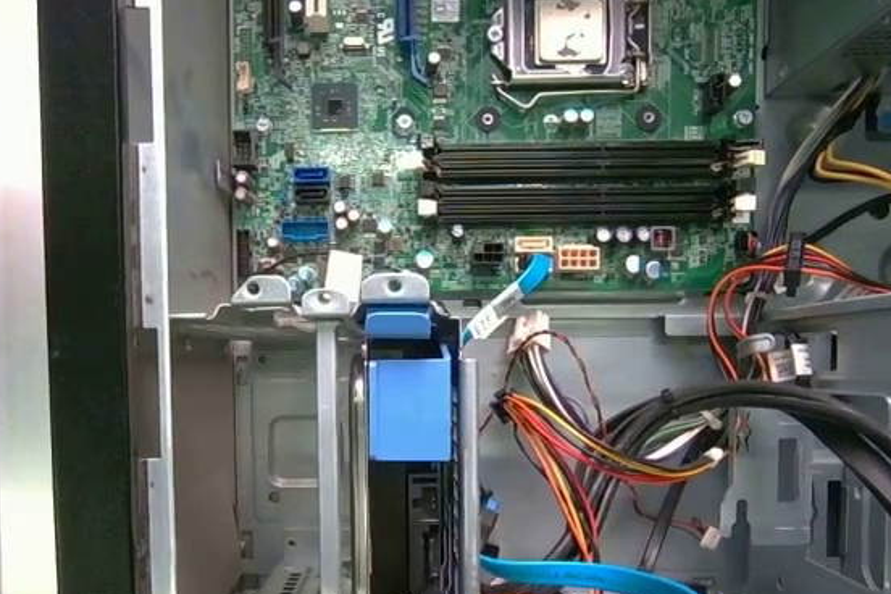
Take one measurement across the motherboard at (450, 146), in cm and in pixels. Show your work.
Actual size ≈ 23.9 cm
Endpoints: (233, 146), (757, 146)
Apparent size = 757 - 233 = 524 px
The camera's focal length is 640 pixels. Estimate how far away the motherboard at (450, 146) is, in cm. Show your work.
Distance from the camera = focal length × actual size / apparent size = 640 × 23.9 / 524 = 29.2 cm
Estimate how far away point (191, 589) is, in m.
0.232
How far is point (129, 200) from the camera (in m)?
0.153
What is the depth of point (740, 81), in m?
0.294
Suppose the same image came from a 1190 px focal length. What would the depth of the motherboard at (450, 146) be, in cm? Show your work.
Distance from the camera = focal length × actual size / apparent size = 1190 × 23.9 / 524 = 54.3 cm
